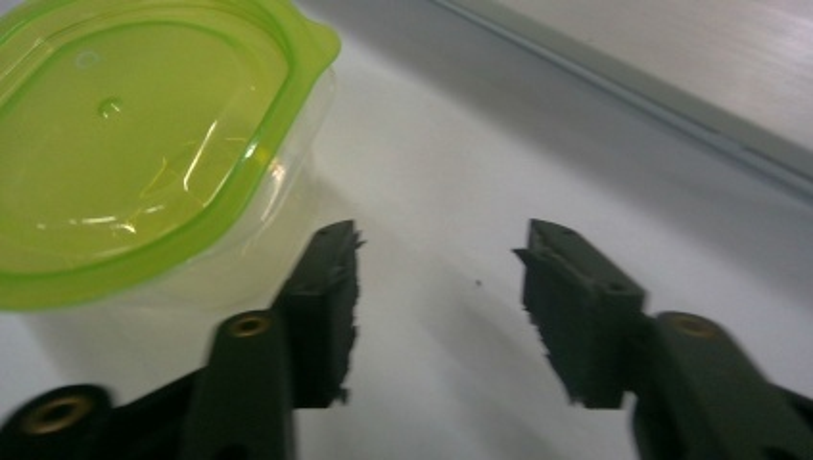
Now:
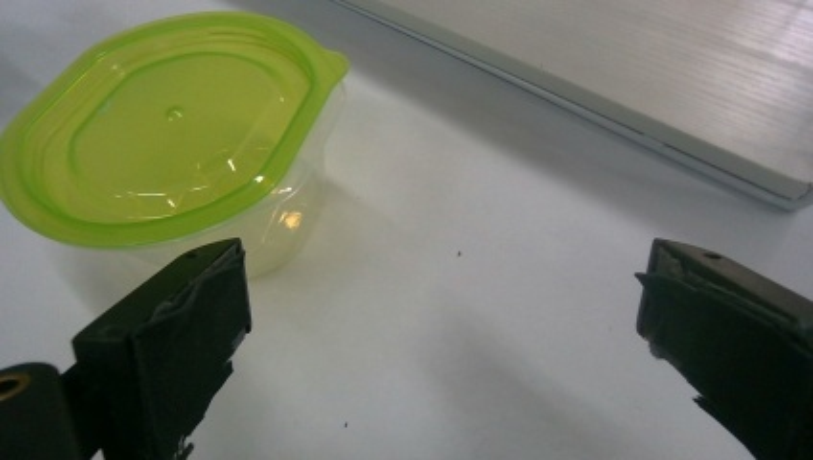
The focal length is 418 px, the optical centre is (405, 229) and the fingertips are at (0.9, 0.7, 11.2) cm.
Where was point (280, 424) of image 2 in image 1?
out of view
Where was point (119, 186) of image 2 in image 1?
[54, 214]
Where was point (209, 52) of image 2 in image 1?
[155, 21]
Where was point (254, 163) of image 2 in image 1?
[223, 167]
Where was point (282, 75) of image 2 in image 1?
[252, 50]
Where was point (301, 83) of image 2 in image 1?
[278, 61]
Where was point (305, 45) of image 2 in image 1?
[280, 9]
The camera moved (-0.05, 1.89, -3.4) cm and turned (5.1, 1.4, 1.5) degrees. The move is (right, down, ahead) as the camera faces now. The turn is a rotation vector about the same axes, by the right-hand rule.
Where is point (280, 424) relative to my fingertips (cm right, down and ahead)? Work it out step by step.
Match in image 1: out of view, so can't triangulate
Estimated depth ≈ 14.1 cm
Right of the camera = (x − centre x) × depth / focal length = (280 − 405) × 14.1 / 418 = -4.2 cm
Down from the camera = (y − centre y) × depth / focal length = (424 − 229) × 14.1 / 418 = 6.6 cm
From the fingertips = (right, down, depth) − fingertips = (-4.2, 6.6, 14.1) − (0.9, 0.7, 11.2) = (-5.1, 5.9, 2.9) cm
Would the fingertips close on that exact spot? no
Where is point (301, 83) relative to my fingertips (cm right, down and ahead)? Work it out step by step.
Match in image 1: (278, 61)
Lens distortion: small
Corrected for the turn = (278, 61) rotated by (-5.1, -1.4, -1.5) degrees = (267, 105)
Disparity in x = 267 − 301 = -34 px
Pixels from centre = 267 − 405 = -138 px
Depth = (focal length × move right − pixels from centre × move ahead) / disparity = (418 × (-0.05) − (-138) × (-3.4)) / (-34) = (-20.9 − 469.2) / (-34) = -490.1 / (-34) = 14.4 cm
Right of the camera = (x − centre x) × depth / focal length = (301 − 405) × 14.4 / 418 = -3.6 cm
Down from the camera = (y − centre y) × depth / focal length = (83 − 229) × 14.4 / 418 = -5.0 cm
From the fingertips = (right, down, depth) − fingertips = (-3.6, -5.0, 14.4) − (0.9, 0.7, 11.2) = (-4.5, -5.7, 3.2) cm
Would the fingertips close on that exact spot? no
